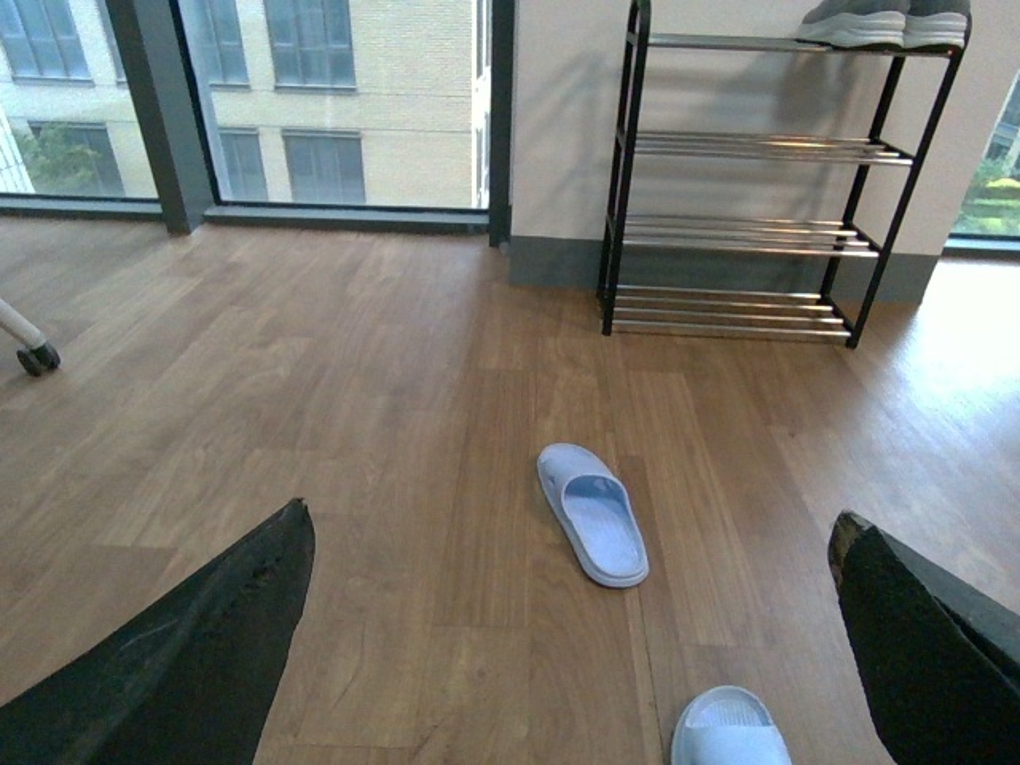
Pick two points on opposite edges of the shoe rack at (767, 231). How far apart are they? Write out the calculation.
Physical size: about 53.4 cm
Edge pixels: (753, 337), (795, 40)
Apparent size = sqrt((795 - 753)^2 + (337 - 40)^2) = 300 px
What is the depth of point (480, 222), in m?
1.835
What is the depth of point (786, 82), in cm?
123.1
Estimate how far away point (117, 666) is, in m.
0.066
